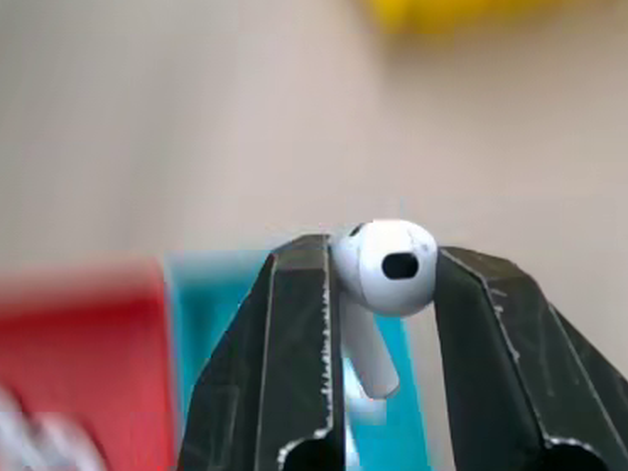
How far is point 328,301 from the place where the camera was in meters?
0.076

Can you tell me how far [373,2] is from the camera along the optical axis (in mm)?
259

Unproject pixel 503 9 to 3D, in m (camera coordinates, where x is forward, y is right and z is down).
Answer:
(0.258, 0.075, -0.090)

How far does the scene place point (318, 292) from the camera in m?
0.077

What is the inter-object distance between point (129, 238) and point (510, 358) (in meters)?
0.175

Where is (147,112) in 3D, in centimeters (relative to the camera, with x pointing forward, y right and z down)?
(24.2, -6.0, -4.5)

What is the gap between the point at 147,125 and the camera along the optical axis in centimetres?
24.0

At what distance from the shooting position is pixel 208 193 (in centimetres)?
23.1

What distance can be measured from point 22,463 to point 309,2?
190 millimetres

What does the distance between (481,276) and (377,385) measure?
38 millimetres

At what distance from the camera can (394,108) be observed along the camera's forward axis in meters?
0.246

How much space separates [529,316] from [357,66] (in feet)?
0.635

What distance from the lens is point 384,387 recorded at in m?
0.112

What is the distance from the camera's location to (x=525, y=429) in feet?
0.204

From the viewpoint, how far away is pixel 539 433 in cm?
6.2

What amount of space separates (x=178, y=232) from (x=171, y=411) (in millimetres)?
58

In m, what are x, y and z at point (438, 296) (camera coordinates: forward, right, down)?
(0.097, 0.018, 0.009)
